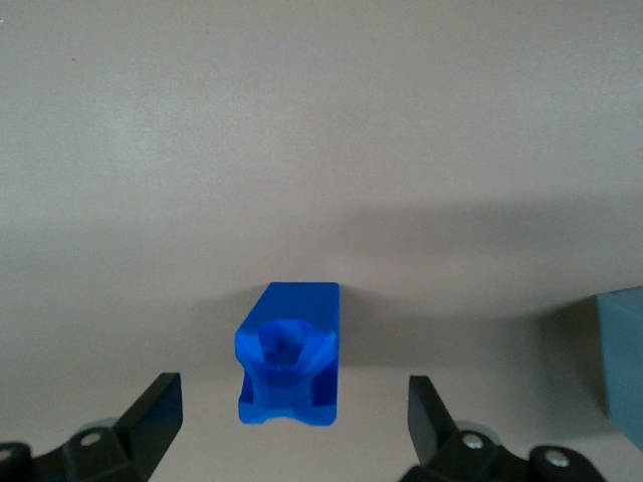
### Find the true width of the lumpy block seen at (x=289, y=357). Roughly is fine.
About 0.05 m

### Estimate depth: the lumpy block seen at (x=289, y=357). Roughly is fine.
About 0.17 m

